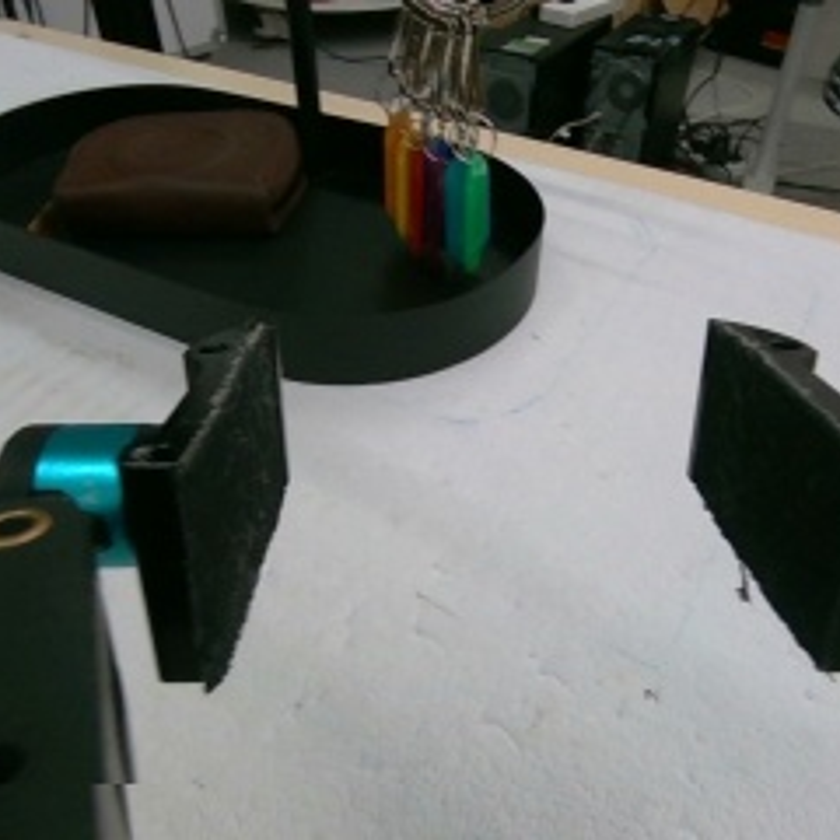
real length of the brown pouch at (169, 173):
4.2 inches
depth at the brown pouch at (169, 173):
13.4 inches
